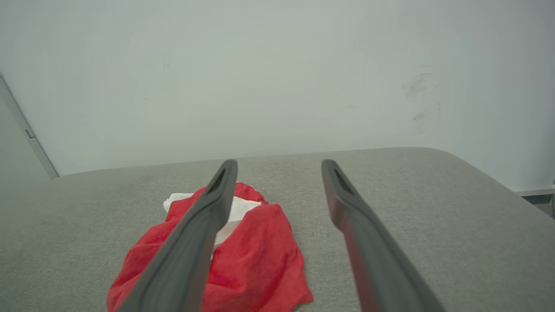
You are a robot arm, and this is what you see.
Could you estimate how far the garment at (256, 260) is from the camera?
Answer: 0.199 m.
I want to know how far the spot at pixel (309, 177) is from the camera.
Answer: Depth: 0.401 m.
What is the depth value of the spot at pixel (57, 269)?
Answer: The camera is 0.263 m from the spot at pixel (57, 269).
